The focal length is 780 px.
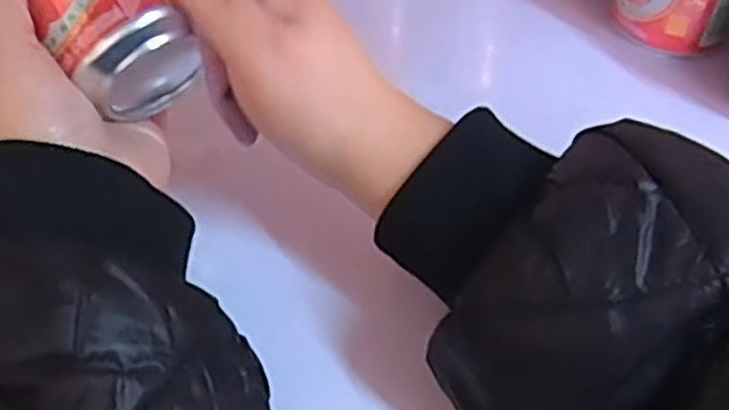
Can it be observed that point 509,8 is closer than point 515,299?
No

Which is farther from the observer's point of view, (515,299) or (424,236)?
(424,236)

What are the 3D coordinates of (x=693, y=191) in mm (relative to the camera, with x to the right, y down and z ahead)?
(93, -4, 222)

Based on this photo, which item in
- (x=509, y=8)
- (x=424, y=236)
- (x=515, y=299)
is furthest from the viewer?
(x=509, y=8)

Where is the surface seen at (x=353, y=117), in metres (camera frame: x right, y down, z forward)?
(-0.004, -0.030, 0.258)

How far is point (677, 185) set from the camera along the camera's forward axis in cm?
22.4

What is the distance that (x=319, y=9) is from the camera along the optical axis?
0.263 metres

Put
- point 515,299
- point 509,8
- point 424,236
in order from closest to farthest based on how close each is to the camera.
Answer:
point 515,299
point 424,236
point 509,8

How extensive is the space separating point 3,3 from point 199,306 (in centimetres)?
12.2

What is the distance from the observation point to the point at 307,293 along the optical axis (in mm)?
313

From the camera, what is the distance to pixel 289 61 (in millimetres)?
251

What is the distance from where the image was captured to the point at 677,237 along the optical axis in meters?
0.217

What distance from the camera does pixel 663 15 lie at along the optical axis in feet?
1.259

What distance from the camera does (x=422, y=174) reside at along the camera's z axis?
0.284m

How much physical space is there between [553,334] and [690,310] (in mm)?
37

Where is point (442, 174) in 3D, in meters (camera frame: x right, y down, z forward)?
(0.029, -0.012, 0.284)

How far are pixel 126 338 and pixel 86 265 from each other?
0.91 inches

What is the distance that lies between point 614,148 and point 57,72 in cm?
18.5

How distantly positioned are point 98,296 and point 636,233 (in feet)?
0.495

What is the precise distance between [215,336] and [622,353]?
0.395 feet

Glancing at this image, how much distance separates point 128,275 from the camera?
0.754 ft

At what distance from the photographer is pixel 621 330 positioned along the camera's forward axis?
218 millimetres
